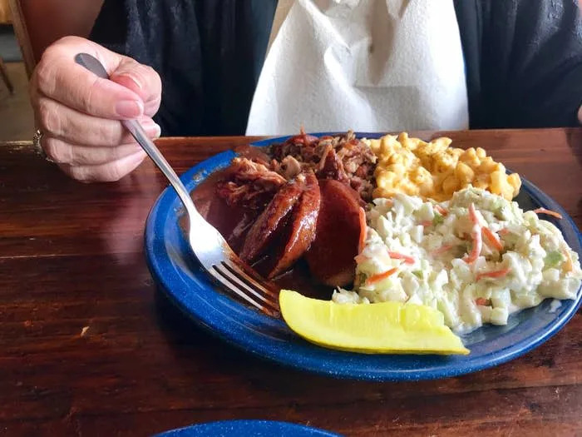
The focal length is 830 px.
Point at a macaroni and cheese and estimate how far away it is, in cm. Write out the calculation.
Location: (436, 169)
Edges: (377, 162), (520, 181)
Size in pixels = √((520 − 377)² + (181 − 162)²) = 144 px
Physical size ≈ 9.5 cm
Distance = focal length × physical size ÷ size in pixels = 830 × 9.5 ÷ 144 = 54.8 cm
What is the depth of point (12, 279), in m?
0.479
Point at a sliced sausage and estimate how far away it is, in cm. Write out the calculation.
Location: (335, 235)
Edges: (332, 285), (340, 182)
Size in pixels = √((340 − 332)² + (285 − 182)²) = 103 px
Physical size ≈ 5.9 cm
Distance = focal length × physical size ÷ size in pixels = 830 × 5.9 ÷ 103 = 47.5 cm
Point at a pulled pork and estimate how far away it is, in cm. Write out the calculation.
Location: (298, 161)
Edges: (218, 184), (374, 156)
Size in pixels = √((374 − 218)² + (184 − 156)²) = 158 px
Physical size ≈ 10.4 cm
Distance = focal length × physical size ÷ size in pixels = 830 × 10.4 ÷ 158 = 54.6 cm
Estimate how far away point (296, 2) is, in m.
0.716
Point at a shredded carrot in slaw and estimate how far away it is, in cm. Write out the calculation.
Location: (362, 230)
Edges: (359, 252), (362, 208)
Size in pixels = √((362 − 359)² + (252 − 208)²) = 44 px
Physical size ≈ 2.4 cm
Distance = focal length × physical size ÷ size in pixels = 830 × 2.4 ÷ 44 = 45.3 cm
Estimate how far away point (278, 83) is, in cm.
73.8
